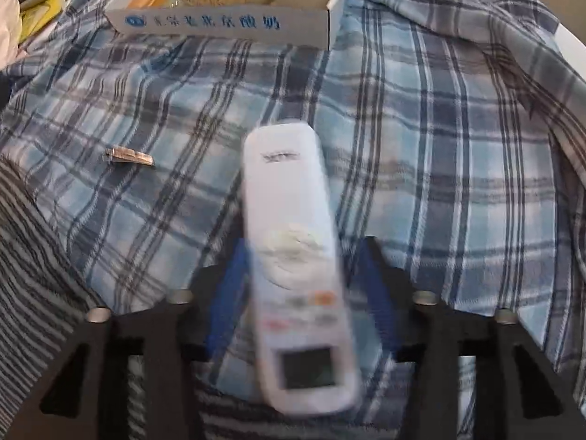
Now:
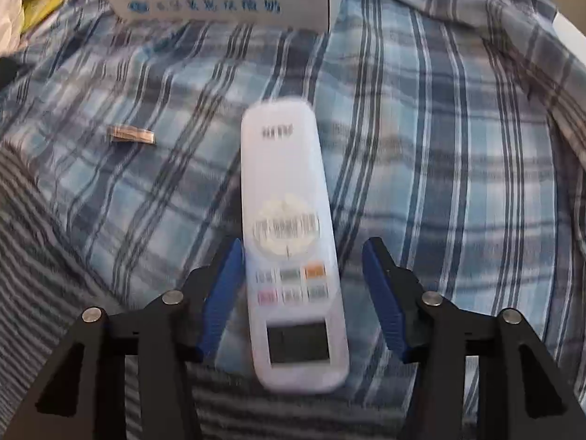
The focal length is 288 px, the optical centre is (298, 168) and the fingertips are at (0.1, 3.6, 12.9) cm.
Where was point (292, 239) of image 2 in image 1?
[296, 267]
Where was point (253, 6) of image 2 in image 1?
[252, 23]
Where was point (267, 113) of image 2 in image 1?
[268, 136]
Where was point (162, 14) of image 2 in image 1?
[160, 29]
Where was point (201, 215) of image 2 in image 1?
[202, 241]
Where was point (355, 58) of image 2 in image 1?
[355, 78]
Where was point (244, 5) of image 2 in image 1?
[242, 21]
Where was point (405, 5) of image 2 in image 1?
[407, 19]
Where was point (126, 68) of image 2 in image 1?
[123, 85]
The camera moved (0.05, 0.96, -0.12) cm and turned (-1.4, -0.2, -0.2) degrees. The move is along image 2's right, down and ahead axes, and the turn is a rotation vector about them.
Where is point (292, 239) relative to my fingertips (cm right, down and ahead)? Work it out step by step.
Match in image 1: (296, 267)
Lens distortion: too large to triangulate
Estimated depth ≈ 11.1 cm
Right of the camera = (x - centre x) × depth / focal length = (292 - 298) × 11.1 / 288 = -0.2 cm
Down from the camera = (y - centre y) × depth / focal length = (239 - 168) × 11.1 / 288 = 2.7 cm
From the fingertips = (right, down, depth) - fingertips = (-0.2, 2.7, 11.1) - (0.1, 3.6, 12.9) = (-0.3, -0.9, -1.8) cm
Is that point where the fingertips would close? maybe
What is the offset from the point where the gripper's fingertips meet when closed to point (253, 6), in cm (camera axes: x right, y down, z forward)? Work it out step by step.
Match in image 1: (252, 23)
Lens distortion: too large to triangulate
Estimated depth ≈ 19.1 cm
Right of the camera ≈ -3.4 cm
Down from the camera ≈ -12.2 cm
From the fingertips = (right, down, depth) - fingertips = (-3.4, -12.2, 19.1) - (0.1, 3.6, 12.9) = (-3.5, -15.8, 6.2) cm
Is that point where the fingertips would close? no
